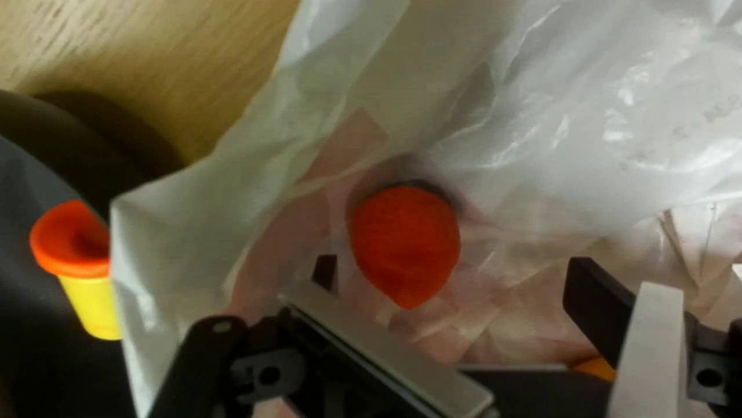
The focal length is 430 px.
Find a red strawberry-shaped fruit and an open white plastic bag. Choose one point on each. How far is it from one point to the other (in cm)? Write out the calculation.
Red strawberry-shaped fruit: at (405, 246), depth ≈ 16.3 cm
Open white plastic bag: at (614, 92), depth ≈ 14.9 cm
Difference across the image ≈ 9.1 cm
Depth difference = 16.3 − 14.9 = 1.4 cm
Distance = √(difference across the image² + depth difference²) = √(9.1² + 1.4²) = 9.2 cm
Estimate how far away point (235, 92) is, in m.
0.17
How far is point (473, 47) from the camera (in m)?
0.15
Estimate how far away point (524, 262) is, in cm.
19.3
